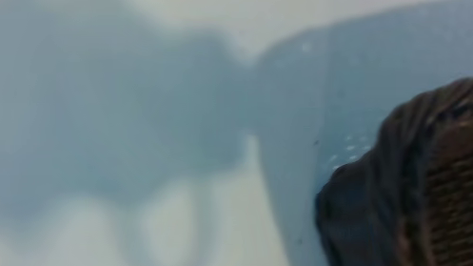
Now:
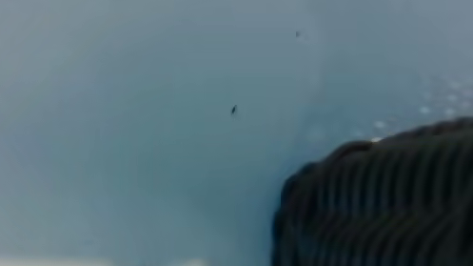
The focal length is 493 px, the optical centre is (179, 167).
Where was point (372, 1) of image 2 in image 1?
[334, 38]
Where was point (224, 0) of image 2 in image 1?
[247, 65]
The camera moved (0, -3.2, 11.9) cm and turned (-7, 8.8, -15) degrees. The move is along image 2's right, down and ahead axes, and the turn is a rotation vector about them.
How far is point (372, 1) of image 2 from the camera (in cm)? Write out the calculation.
Match in image 1: (334, 38)
Lens distortion: small
Corrected for the turn = (334, 38) rotated by (7, -8.8, 15) degrees = (294, 14)
Disparity in x = 294 - 372 = -78 px
Pixels from centre = 294 - 179 = 115 px
Depth = (focal length * move right - pixels from centre * move ahead) / disparity = (493 * 0 - 115 * 11.9) / (-78) = (0 - 1368.5) / (-78) = -1368.5 / (-78) = 17.5 cm
